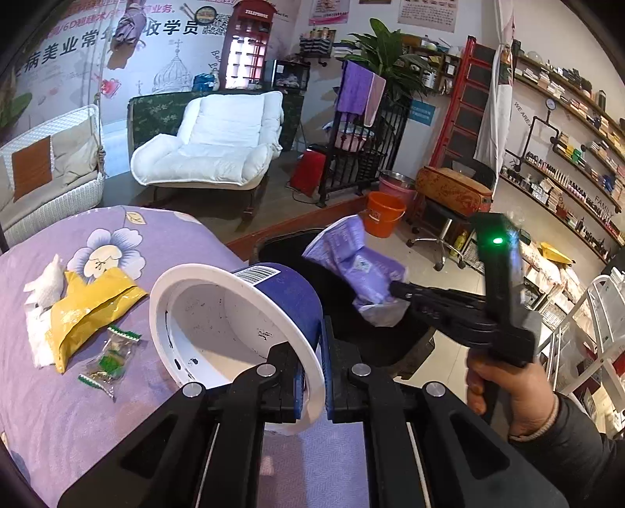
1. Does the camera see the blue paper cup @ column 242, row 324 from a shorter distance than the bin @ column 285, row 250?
Yes
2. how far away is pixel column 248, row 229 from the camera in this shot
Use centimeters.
122.5 centimeters
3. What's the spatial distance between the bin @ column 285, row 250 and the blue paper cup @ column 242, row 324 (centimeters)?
30.2 centimeters
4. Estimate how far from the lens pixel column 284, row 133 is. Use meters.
2.511 meters
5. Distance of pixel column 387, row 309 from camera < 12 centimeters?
No
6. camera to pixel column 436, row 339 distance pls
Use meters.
1.045 meters
